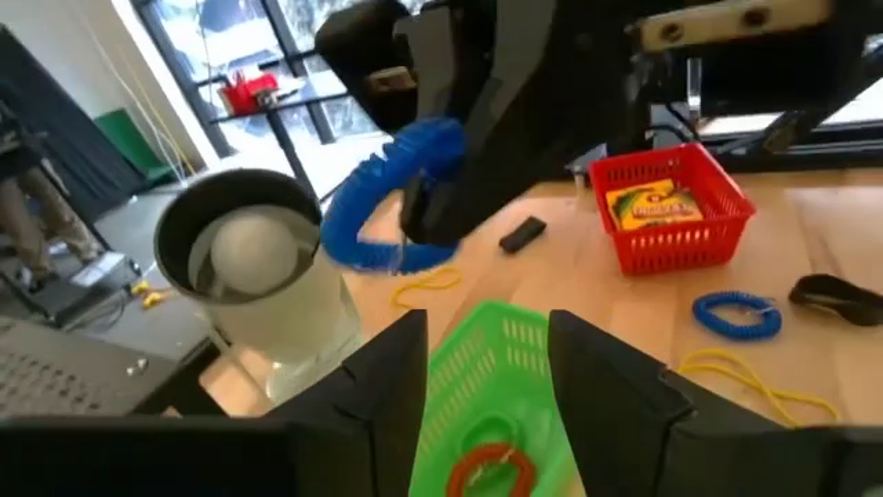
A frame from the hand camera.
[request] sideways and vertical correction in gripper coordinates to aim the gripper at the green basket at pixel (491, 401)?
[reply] right: 0.024m; down: 0.162m
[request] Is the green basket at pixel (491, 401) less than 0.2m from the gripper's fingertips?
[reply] no
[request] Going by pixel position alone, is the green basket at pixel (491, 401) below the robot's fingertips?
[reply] yes
